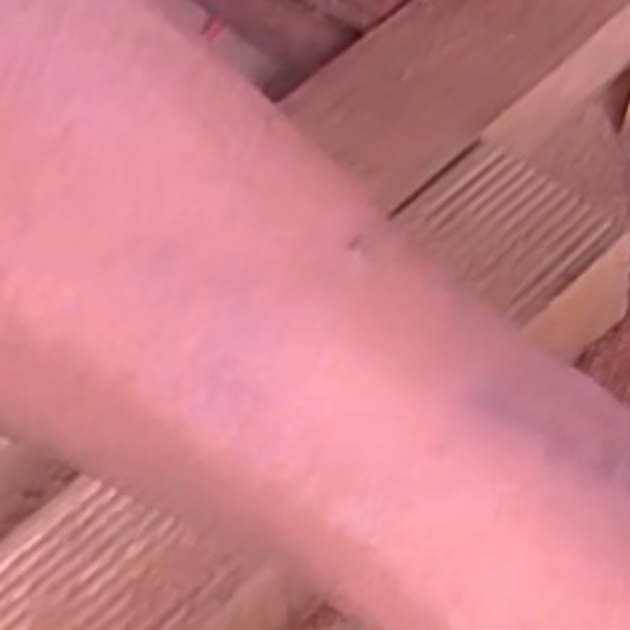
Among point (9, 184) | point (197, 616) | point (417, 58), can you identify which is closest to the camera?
point (9, 184)

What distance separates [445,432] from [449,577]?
0.065 feet

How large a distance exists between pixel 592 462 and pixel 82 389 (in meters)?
0.073

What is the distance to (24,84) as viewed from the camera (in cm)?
16.4

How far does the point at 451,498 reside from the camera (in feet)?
0.576

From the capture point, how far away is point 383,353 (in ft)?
0.584

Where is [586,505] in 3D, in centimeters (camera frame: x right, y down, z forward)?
(3.8, 2.7, 18.6)

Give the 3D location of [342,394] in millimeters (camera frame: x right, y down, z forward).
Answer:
(4, 10, 173)

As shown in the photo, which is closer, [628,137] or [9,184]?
[9,184]

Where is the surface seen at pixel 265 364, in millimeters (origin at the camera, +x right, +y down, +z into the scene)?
(-6, 6, 171)

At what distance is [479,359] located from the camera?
186 millimetres

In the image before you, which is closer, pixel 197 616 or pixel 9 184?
pixel 9 184

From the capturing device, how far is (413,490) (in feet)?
0.570

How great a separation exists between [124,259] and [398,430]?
41 millimetres

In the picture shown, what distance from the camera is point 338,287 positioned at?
179mm

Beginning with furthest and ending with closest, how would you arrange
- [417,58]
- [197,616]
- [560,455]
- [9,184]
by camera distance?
1. [417,58]
2. [197,616]
3. [560,455]
4. [9,184]

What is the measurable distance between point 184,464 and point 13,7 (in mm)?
59

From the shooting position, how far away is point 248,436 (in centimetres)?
17.0

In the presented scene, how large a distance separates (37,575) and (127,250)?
242 millimetres

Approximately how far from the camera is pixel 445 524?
6.92 inches

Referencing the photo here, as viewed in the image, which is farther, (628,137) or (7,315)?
(628,137)

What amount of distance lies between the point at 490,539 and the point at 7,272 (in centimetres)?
7.1

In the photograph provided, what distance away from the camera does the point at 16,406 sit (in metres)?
0.176
